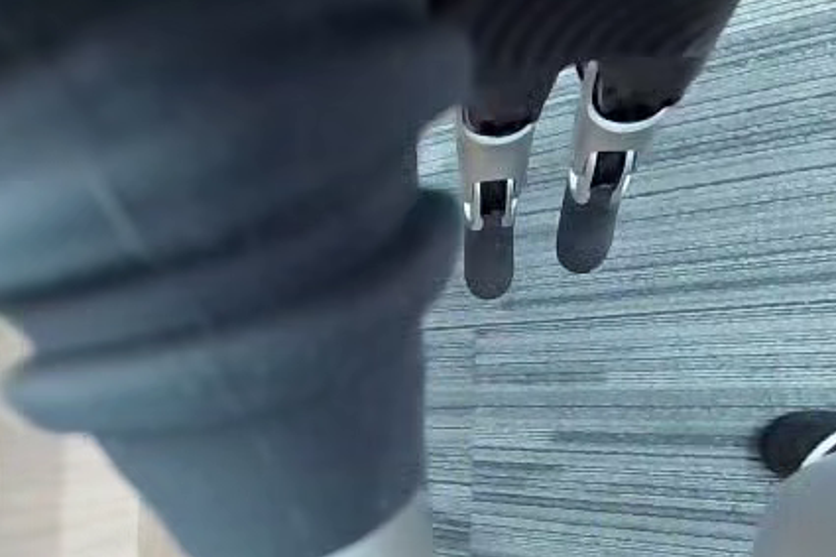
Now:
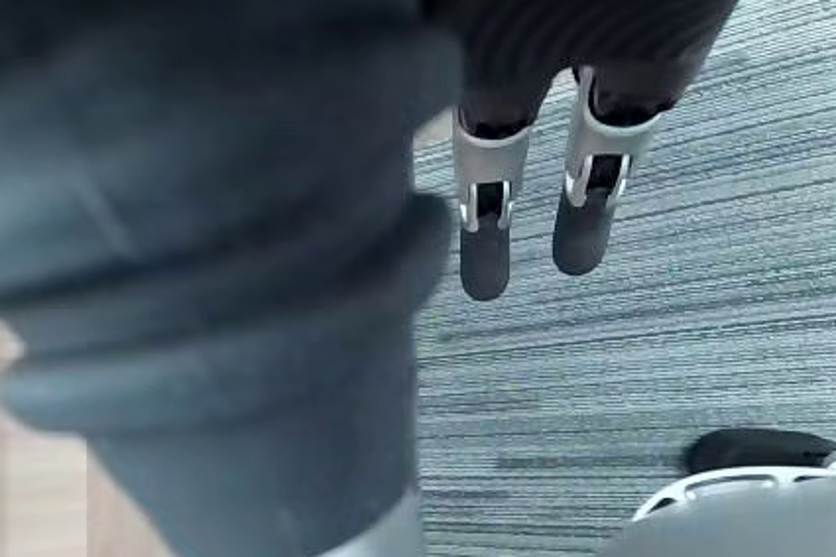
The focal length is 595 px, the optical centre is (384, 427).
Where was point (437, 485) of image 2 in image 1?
[489, 455]
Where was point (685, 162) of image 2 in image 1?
[780, 124]
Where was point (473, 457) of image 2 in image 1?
[528, 429]
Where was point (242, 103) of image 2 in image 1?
on the gripper
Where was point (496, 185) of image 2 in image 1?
on the gripper
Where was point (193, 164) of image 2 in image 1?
on the gripper
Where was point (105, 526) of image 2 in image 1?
hidden
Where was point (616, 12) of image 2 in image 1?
on the gripper
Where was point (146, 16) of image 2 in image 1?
on the gripper
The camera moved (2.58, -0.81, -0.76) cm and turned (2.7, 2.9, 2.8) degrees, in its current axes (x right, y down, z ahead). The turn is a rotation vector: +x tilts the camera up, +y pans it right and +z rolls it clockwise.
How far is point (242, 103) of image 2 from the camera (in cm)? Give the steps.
Same point in image 1: it moves with the camera, so can't triangulate
Depth by eye ≈ 4.4 cm
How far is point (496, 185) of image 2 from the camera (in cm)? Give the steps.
Same point in image 1: it moves with the camera, so can't triangulate
Depth by eye ≈ 16.8 cm
